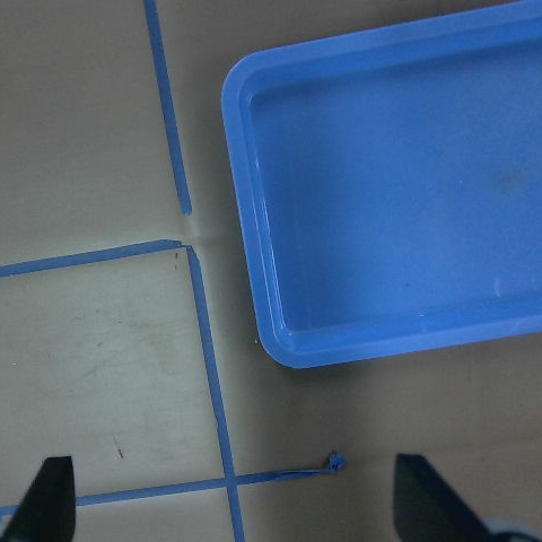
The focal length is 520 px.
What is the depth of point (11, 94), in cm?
46.2
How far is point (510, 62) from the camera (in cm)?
43.7
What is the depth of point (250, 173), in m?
0.43
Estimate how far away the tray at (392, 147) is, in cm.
42.5
